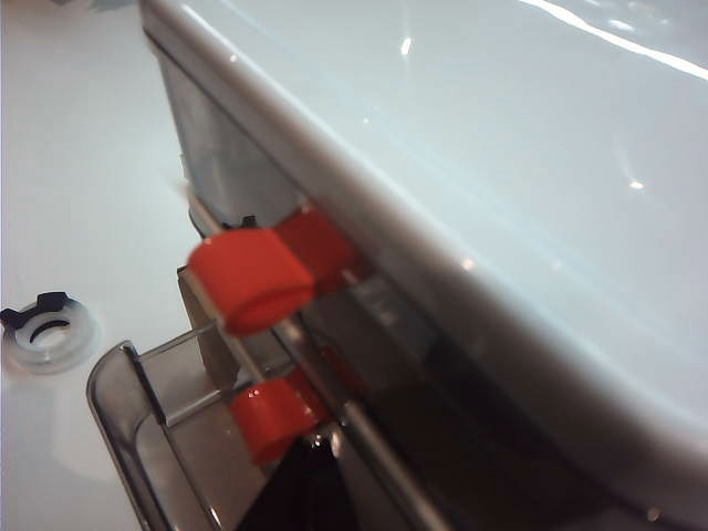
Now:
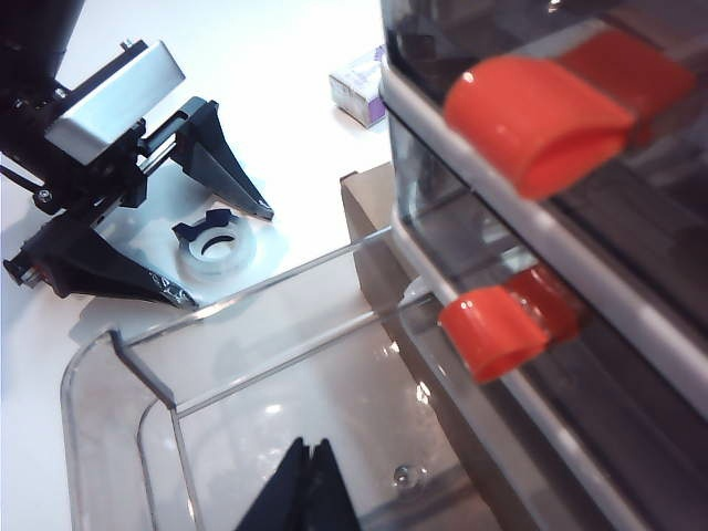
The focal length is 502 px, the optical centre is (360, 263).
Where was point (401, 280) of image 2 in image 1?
[232, 367]
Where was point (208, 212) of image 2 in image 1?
[40, 296]
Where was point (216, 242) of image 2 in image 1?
[47, 328]
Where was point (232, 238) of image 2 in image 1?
[67, 323]
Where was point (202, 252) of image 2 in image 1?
[31, 340]
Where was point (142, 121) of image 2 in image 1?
out of view
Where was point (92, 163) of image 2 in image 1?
out of view
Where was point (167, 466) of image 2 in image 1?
out of view
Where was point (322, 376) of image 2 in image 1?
[161, 467]
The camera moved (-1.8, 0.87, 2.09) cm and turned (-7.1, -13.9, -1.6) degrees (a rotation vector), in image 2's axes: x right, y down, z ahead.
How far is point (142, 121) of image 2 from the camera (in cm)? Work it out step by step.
Same point in image 1: out of view, so can't triangulate
Depth by eye ≈ 32.9 cm
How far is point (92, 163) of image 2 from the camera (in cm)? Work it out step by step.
Same point in image 1: out of view, so can't triangulate
Depth by eye ≈ 30.1 cm
